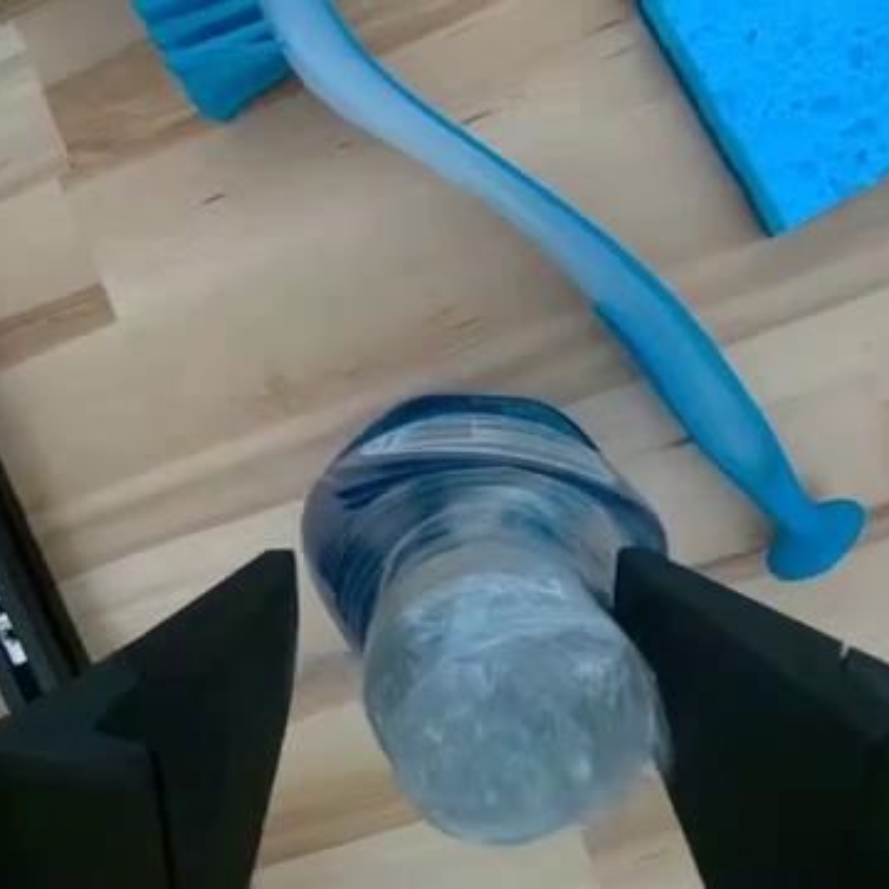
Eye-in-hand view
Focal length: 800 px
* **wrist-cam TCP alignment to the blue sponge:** 10.4 cm to the right; 7.5 cm up
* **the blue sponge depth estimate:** 20.4 cm
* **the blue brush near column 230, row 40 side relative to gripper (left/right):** left
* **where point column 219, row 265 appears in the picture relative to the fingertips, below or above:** above
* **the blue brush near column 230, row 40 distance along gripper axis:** 13.1 cm
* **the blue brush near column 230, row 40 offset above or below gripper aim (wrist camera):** 8.5 cm up
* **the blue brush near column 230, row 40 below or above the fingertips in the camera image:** above
